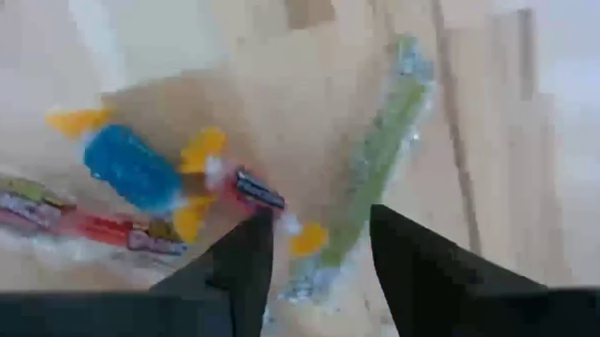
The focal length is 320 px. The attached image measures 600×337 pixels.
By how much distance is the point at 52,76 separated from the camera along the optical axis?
7.7cm

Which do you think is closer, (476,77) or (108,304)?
(108,304)

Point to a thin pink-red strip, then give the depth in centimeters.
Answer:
(63, 220), 8.3 centimeters

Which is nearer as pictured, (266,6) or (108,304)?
(108,304)

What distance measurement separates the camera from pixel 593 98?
11.3 cm

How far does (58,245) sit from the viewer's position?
84mm

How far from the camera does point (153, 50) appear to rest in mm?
81

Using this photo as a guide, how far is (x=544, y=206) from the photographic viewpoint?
0.12 meters

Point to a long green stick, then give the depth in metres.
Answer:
(373, 160), 0.100 metres

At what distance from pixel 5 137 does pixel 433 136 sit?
0.12m

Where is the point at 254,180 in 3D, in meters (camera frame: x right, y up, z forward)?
(-0.013, -0.004, 0.092)

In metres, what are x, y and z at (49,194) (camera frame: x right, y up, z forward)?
(-0.064, -0.007, 0.081)

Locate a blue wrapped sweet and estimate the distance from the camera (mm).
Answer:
[137,175], 84 mm

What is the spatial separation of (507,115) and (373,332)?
0.09m

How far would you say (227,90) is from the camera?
0.09 metres

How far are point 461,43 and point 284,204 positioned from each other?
0.07 metres

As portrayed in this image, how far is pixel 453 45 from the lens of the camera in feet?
0.32

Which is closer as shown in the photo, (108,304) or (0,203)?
(108,304)

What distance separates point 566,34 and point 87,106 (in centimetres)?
14.4

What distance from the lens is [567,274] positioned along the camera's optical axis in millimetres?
127
